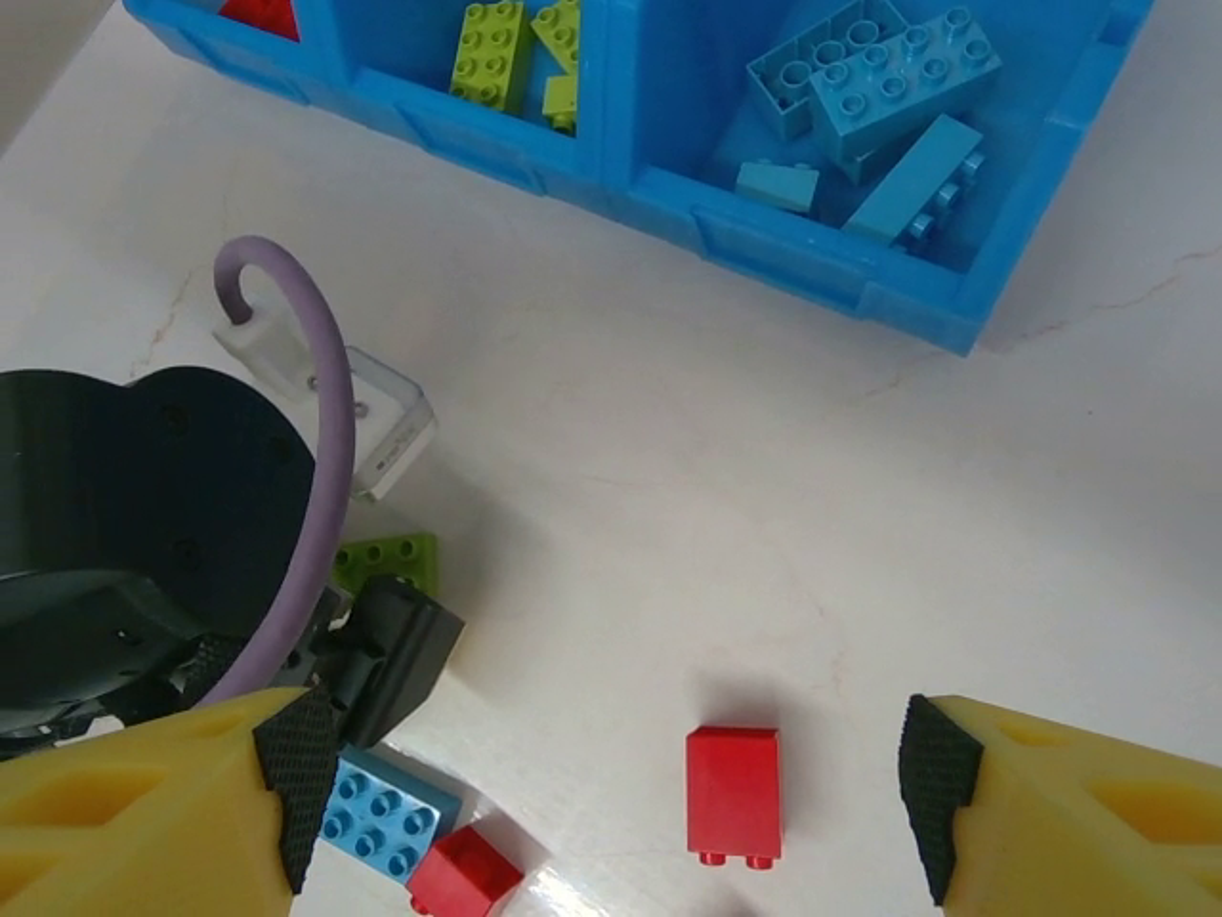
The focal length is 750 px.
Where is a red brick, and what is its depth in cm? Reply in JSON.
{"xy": [736, 793], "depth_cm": 25.6}
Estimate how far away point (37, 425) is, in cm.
12.3
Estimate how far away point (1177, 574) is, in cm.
26.5
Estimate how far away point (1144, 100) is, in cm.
30.7
